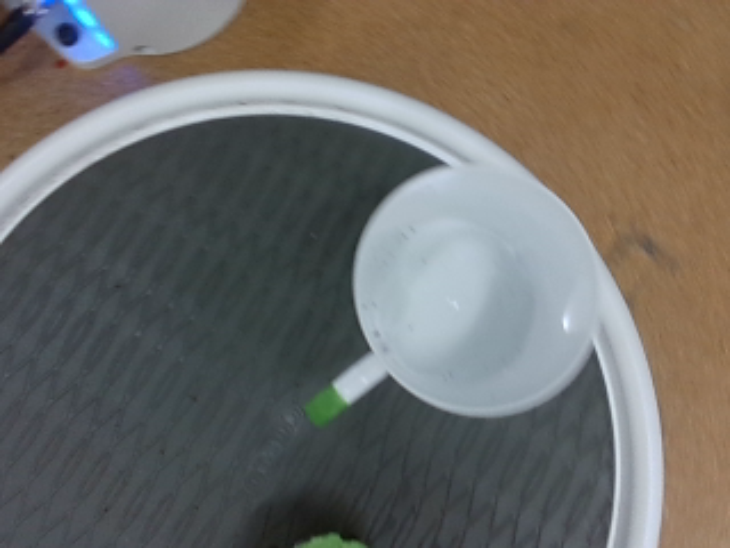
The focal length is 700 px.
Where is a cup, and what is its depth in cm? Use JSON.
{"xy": [475, 279], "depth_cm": 27.5}
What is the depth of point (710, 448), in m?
0.457
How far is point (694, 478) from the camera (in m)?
0.454
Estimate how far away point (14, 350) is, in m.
0.278
